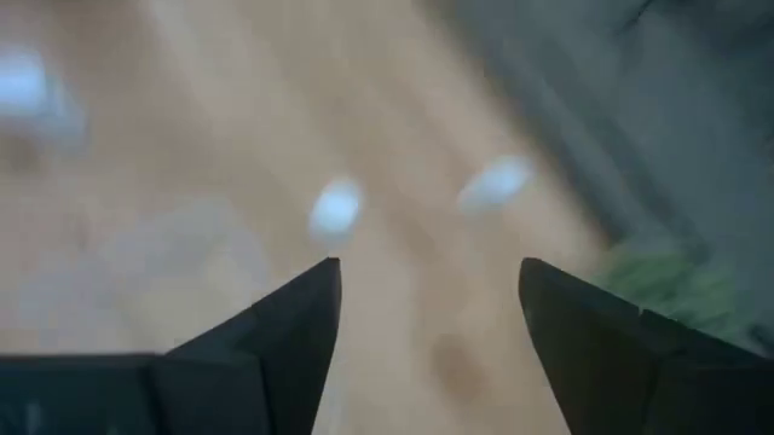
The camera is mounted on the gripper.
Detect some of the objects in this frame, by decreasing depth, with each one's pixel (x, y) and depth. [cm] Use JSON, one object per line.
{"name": "small white object", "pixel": [502, 180], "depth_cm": 51.2}
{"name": "small white object", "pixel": [336, 209], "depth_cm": 42.9}
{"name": "green leafy plant", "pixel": [663, 280], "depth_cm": 36.2}

